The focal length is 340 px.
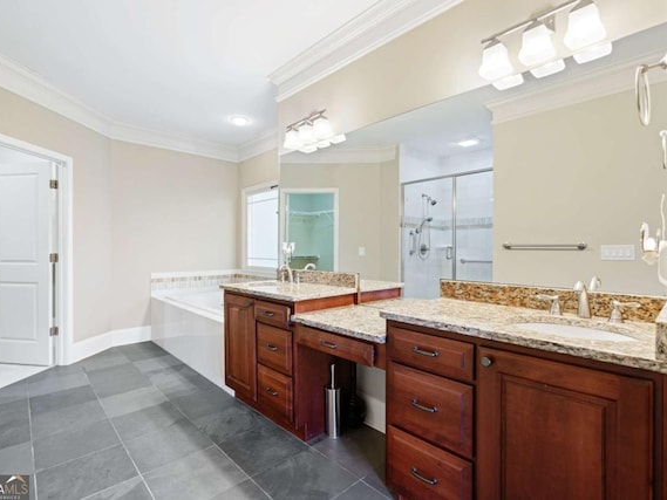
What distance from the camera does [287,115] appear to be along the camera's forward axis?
2.95 metres

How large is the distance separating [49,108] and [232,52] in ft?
6.31

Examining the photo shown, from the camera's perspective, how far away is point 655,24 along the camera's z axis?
128 cm

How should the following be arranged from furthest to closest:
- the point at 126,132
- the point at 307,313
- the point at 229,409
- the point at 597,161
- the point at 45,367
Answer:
the point at 126,132, the point at 45,367, the point at 229,409, the point at 307,313, the point at 597,161

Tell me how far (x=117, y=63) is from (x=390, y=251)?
2529 millimetres

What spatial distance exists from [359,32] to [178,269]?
3.43 metres

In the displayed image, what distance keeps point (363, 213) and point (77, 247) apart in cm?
293

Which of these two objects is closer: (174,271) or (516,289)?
(516,289)

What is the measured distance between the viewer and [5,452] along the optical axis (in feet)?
6.14

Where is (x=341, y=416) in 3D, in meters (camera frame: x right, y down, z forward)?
(0.05, 1.06, 2.18)

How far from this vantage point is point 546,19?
4.97ft

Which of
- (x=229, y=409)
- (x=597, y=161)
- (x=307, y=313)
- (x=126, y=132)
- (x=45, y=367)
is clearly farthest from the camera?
(x=126, y=132)

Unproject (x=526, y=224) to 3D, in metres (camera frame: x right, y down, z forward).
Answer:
(0.91, -0.12, 1.63)

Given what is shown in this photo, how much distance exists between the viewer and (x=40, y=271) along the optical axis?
3240mm

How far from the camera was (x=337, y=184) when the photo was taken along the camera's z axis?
264 centimetres

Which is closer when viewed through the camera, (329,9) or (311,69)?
(329,9)

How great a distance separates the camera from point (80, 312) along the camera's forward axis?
345 centimetres

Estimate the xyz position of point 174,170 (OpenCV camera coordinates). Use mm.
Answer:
(-2010, -1003, 4303)

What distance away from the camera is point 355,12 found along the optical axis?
212cm

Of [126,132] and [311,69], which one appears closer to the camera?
[311,69]

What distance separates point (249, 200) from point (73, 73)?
227 cm

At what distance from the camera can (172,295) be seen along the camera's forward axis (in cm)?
412

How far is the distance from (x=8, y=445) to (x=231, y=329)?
135cm
